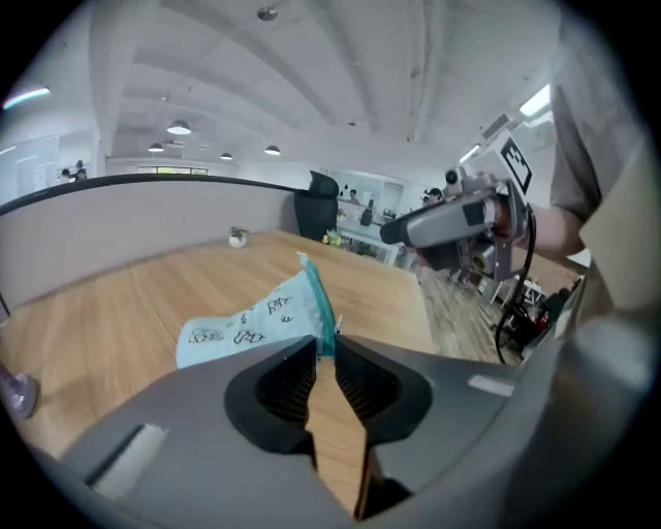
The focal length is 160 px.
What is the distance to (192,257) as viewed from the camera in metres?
0.409

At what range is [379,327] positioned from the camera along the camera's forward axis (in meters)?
0.311

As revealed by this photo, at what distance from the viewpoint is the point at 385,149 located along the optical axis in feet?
14.022

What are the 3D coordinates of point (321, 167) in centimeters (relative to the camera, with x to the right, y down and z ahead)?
(-16.4, -345.1, 522.1)

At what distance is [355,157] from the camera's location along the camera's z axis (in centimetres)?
470.8

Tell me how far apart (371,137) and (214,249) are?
5865 mm

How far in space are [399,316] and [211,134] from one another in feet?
24.282

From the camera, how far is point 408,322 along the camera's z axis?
1.095 feet

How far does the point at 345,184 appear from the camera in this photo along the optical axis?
5.354 meters

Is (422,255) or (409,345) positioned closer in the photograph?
(422,255)

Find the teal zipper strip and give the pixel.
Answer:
[321,301]

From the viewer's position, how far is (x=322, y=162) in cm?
511.5

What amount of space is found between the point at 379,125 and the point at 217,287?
5.838m

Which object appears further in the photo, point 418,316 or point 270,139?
point 270,139

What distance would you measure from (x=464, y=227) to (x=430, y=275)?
3.691 metres

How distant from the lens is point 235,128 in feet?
13.795

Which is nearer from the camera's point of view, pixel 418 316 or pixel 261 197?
pixel 418 316

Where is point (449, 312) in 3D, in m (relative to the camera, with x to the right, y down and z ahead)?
(1.732, 0.717, 1.789)
